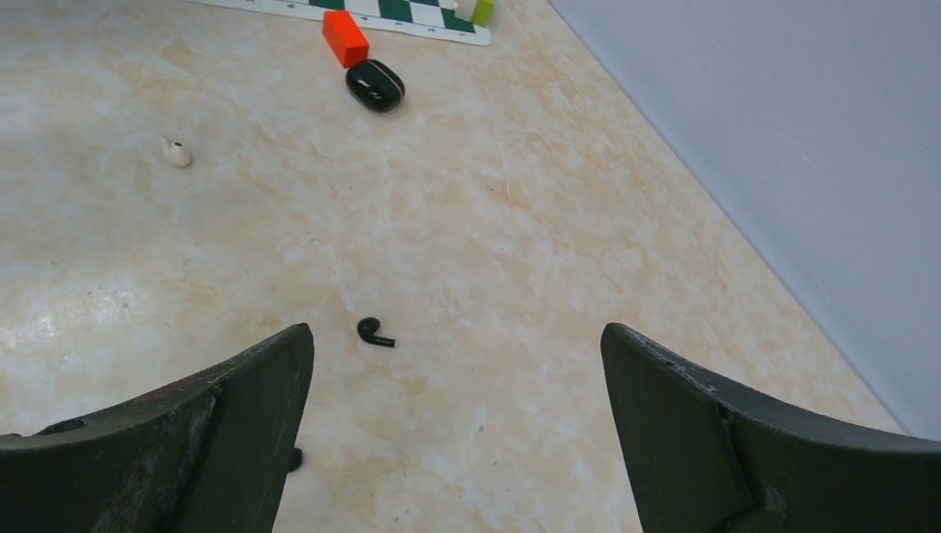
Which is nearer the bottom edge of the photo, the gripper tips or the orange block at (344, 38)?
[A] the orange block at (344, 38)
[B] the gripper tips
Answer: B
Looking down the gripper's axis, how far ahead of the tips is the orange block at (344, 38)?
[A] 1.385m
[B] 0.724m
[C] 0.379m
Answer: C
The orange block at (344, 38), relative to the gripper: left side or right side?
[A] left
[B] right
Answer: A
